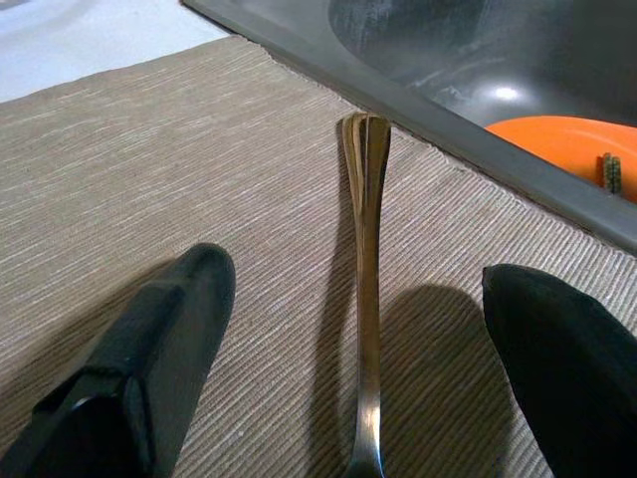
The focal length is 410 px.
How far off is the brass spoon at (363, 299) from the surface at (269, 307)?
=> 2.6 centimeters
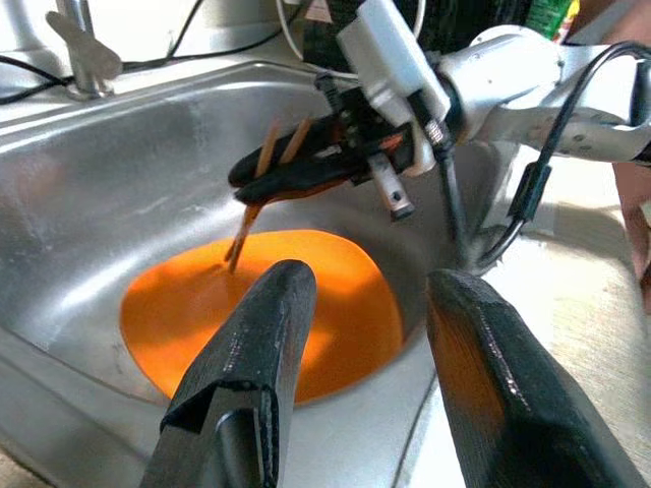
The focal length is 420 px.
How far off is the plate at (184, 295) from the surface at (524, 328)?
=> 32.0 centimeters
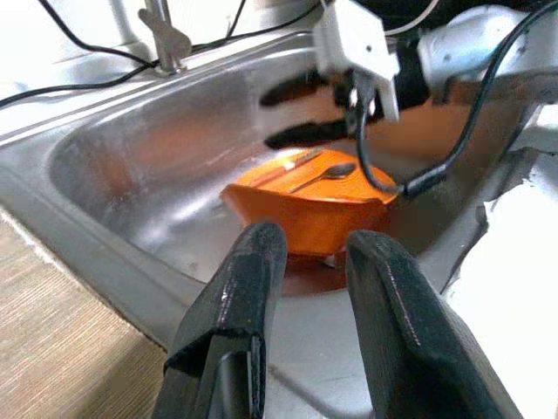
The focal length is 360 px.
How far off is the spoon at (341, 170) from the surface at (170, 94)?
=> 24.0 centimeters
